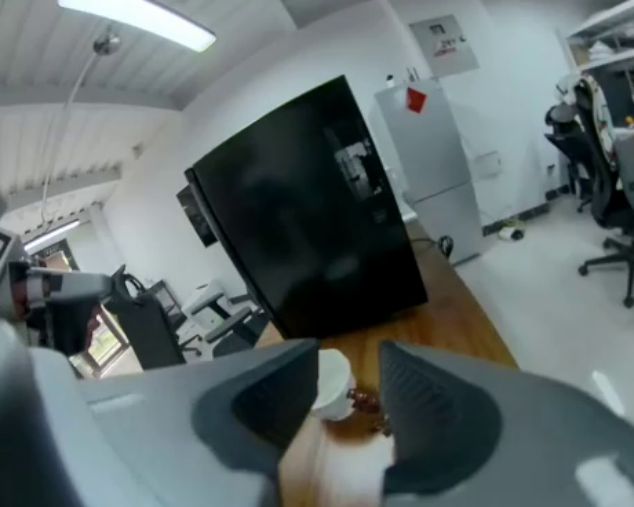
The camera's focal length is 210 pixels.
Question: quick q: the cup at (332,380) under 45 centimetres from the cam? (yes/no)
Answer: Yes

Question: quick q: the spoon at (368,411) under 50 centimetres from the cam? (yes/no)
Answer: Yes

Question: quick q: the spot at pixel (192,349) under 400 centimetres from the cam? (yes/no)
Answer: Yes

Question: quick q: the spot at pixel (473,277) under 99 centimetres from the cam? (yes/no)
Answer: No

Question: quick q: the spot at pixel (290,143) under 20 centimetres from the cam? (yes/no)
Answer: No

